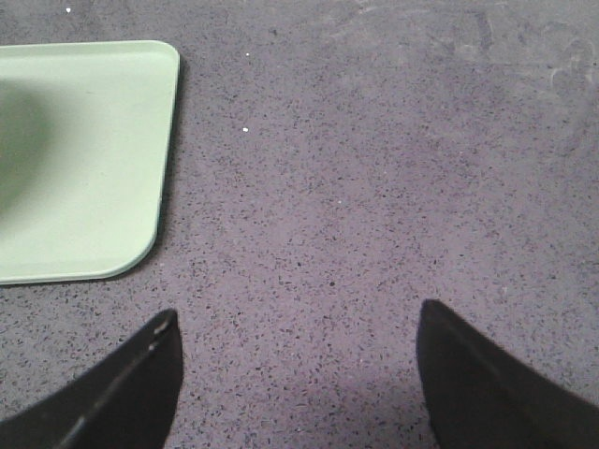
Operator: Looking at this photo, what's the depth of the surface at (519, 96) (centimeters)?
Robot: The depth is 42.2 centimeters.
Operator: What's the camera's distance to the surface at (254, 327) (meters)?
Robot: Approximately 0.290 meters.
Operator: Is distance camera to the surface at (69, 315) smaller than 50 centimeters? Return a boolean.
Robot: true
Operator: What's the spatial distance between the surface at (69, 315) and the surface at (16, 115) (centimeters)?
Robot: Just about 21.2 centimeters.
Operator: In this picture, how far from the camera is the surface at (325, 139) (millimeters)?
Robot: Estimated at 391 millimeters.
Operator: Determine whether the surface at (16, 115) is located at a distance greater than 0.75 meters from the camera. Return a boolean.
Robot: false
